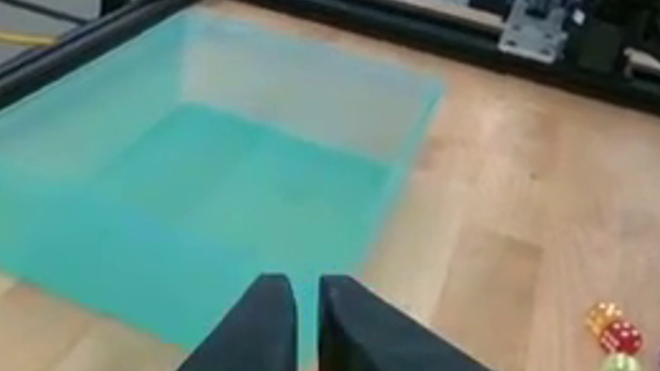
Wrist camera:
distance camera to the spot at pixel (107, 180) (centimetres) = 46.3
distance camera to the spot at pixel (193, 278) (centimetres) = 34.0
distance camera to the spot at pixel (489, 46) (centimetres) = 75.0
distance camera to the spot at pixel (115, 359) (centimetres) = 34.5
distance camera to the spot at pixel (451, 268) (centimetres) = 46.1
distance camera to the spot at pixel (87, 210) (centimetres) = 34.3
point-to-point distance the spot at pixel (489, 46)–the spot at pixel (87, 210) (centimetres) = 49.3
